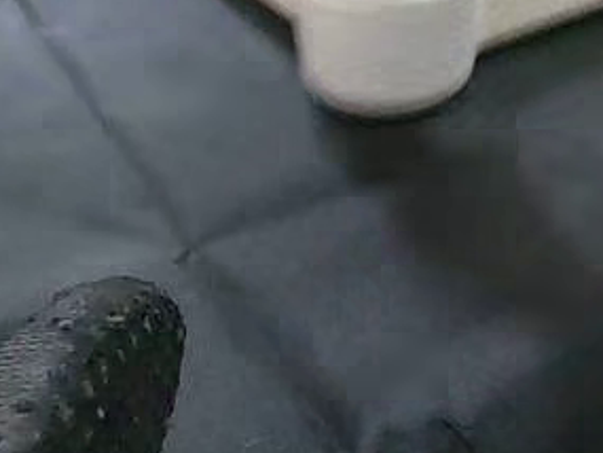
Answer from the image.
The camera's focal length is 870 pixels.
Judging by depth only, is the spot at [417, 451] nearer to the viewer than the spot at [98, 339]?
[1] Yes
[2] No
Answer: 2
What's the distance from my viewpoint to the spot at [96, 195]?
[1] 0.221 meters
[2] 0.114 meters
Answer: 1
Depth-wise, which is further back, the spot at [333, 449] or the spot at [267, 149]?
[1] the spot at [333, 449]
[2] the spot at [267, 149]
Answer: 2
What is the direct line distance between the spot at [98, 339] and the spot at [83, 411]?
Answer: 0.009 meters
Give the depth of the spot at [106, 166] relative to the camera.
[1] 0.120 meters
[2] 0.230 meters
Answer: 2
